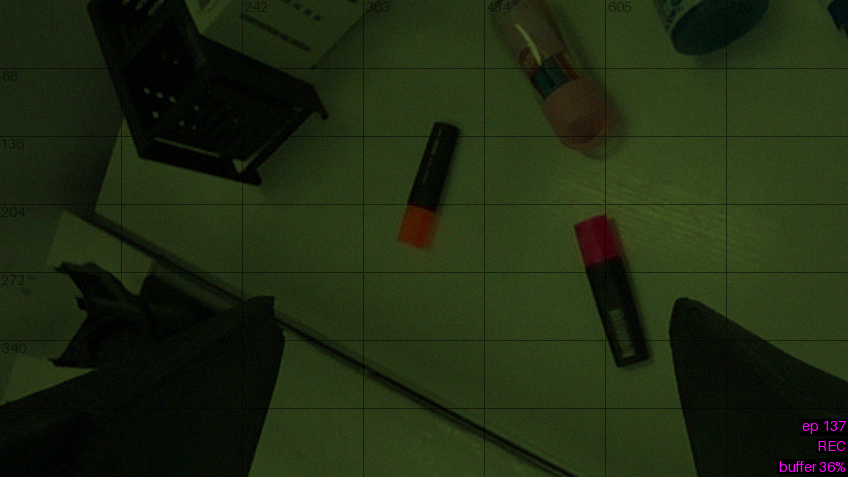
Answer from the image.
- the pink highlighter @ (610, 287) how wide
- About 2.9 centimetres.
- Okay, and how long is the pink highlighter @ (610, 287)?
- About 10.4 centimetres.
